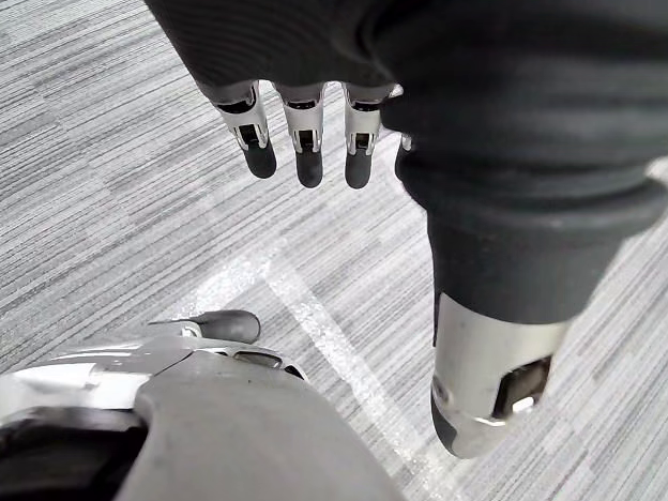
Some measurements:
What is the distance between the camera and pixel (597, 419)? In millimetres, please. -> 684mm
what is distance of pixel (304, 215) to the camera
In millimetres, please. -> 584mm
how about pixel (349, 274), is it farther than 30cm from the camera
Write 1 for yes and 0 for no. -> 1
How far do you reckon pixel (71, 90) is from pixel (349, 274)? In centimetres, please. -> 53.6cm
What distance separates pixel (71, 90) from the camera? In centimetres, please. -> 53.1cm
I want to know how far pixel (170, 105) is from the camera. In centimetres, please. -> 55.9cm
